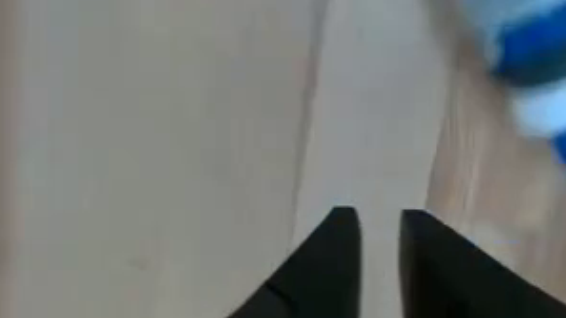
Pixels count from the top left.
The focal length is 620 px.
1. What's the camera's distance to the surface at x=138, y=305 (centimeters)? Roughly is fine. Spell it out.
twenty-two centimetres
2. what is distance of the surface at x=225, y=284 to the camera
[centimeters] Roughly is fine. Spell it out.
twenty-two centimetres
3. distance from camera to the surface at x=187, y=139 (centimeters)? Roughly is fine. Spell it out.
twenty centimetres
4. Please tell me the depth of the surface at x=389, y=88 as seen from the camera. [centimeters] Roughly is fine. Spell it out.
twenty centimetres
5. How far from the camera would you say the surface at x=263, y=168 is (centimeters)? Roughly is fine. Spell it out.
twenty-one centimetres
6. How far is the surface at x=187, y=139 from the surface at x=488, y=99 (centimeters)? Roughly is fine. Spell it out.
ten centimetres
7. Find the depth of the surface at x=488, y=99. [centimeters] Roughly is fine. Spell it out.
twenty centimetres
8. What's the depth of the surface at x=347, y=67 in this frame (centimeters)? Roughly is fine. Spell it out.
twenty centimetres
